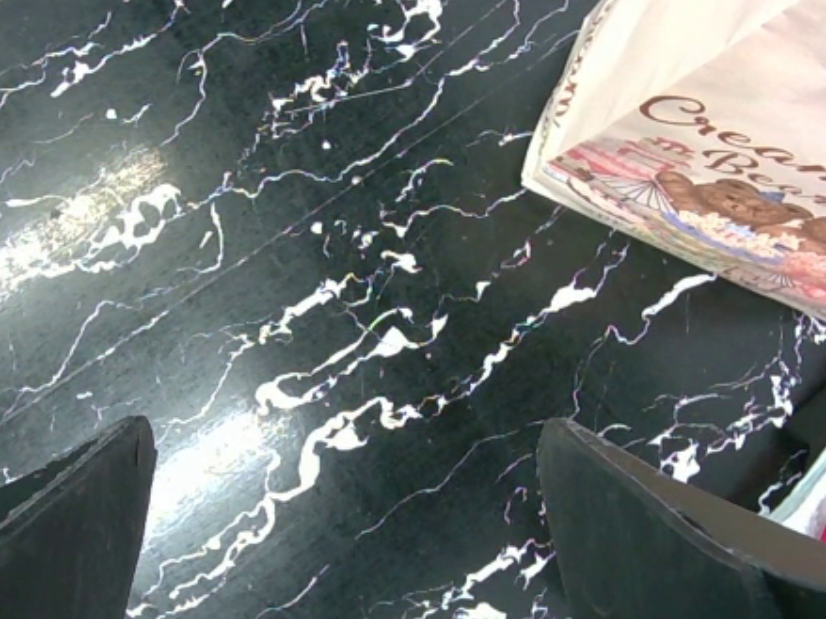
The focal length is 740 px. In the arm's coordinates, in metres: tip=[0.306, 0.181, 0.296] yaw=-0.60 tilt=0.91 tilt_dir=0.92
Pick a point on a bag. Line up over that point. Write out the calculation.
Bag: at (746, 115)
Spot straight below the gripper: (322, 393)
Error right in the image ≈ 0.138 m
Error up in the image ≈ 0.097 m
Image right, in the arm's axes = (cos(yaw), sin(yaw)) = (cos(-0.60), sin(-0.60)) = (0.825, -0.565)
Image up, in the arm's axes = (-sin(yaw), cos(yaw)) = (0.565, 0.825)
Move = error right × image right + error up × image up = 0.138 × (0.825, -0.565) + 0.097 × (0.565, 0.825) = (0.169, 0.002) m
Goal = tip + move = (0.306, 0.181) + (0.169, 0.002) = (0.475, 0.183) m
Length of the move = √(0.169² + 0.002²) = 0.169 m
Lined up before moving (within 0.02 m)? 0.169 ≥ 0.02, so no
